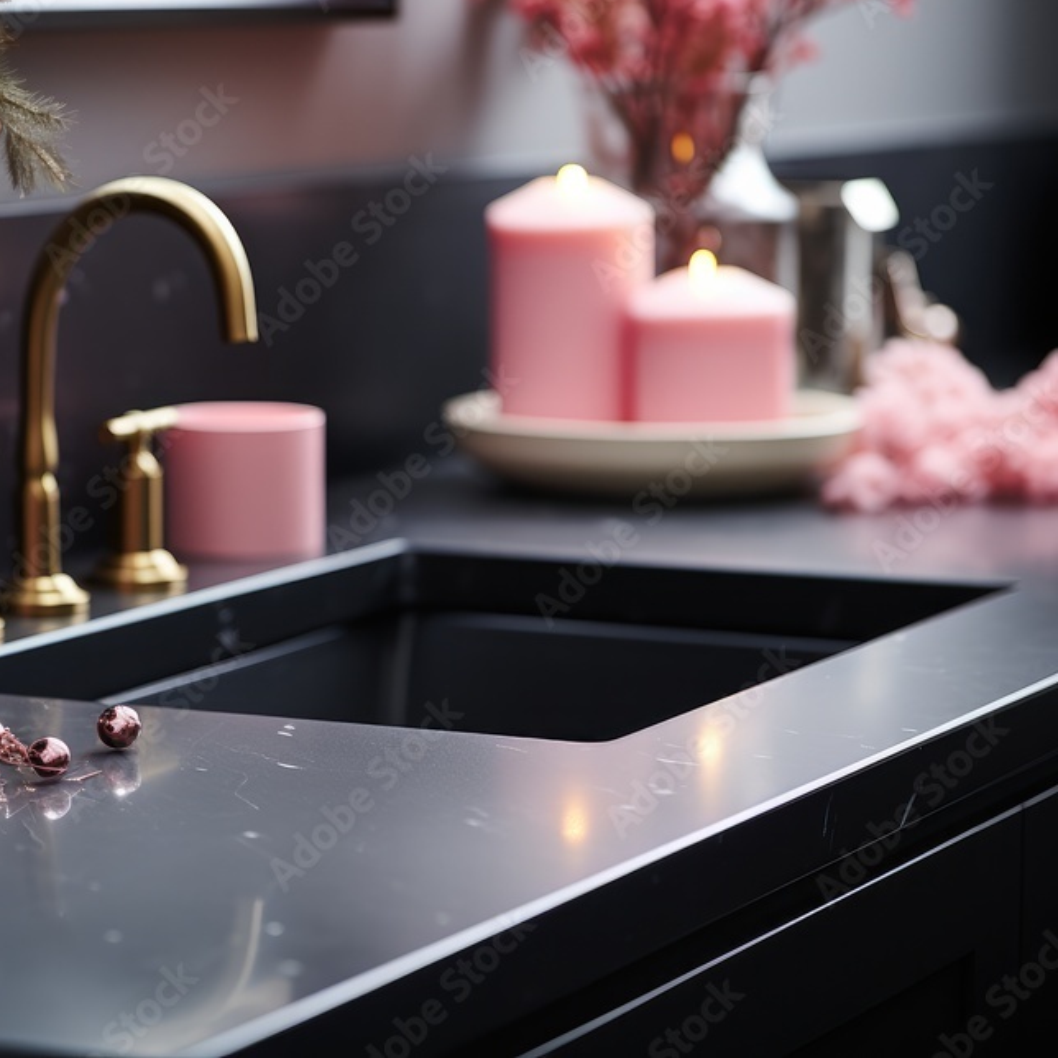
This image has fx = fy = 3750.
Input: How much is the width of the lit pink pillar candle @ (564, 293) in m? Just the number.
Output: 0.09
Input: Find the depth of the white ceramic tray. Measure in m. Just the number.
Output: 2.29
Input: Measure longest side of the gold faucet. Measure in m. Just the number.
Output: 0.24
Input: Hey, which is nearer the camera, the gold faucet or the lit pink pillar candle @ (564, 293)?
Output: gold faucet
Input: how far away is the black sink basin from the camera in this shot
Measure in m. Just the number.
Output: 2.15
